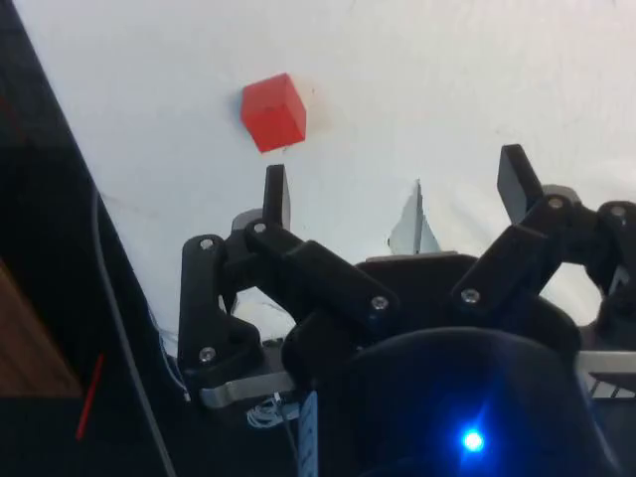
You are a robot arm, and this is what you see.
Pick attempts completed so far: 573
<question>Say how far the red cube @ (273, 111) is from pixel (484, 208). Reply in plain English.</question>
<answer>The distance is about 0.297 meters.</answer>
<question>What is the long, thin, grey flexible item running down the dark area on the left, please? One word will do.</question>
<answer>Cable</answer>
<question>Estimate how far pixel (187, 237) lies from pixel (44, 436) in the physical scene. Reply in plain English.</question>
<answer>They're about 0.583 meters apart.</answer>
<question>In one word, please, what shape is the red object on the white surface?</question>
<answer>Cube</answer>
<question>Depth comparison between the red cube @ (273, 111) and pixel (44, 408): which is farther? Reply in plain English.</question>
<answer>Pixel (44, 408), it's more distant.</answer>
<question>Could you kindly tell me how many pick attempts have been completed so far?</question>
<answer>573 pick attempts</answer>
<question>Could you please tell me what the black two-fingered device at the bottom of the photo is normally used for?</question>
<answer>Gripping and picking up objects</answer>
